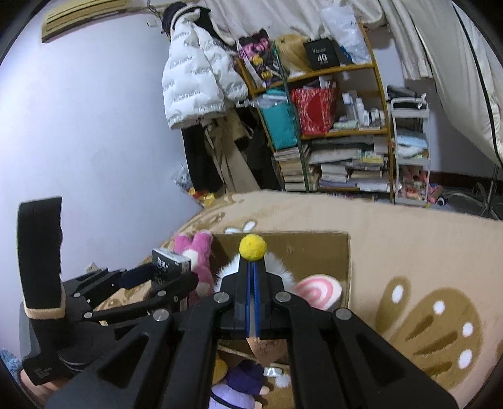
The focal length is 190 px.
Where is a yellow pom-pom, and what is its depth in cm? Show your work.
Location: (252, 248)
Endpoints: (246, 260), (258, 235)
Apparent size = sqrt((258 - 246)^2 + (260 - 235)^2) = 28 px
Actual size: about 1.6 cm
Distance from the camera = focal length * actual size / apparent size = 190 * 1.6 / 28 = 10.9 cm
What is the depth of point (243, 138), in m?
1.169
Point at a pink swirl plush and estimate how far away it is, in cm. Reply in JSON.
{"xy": [317, 291], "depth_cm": 20.5}
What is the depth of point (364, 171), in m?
0.915
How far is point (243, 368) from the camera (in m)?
0.181
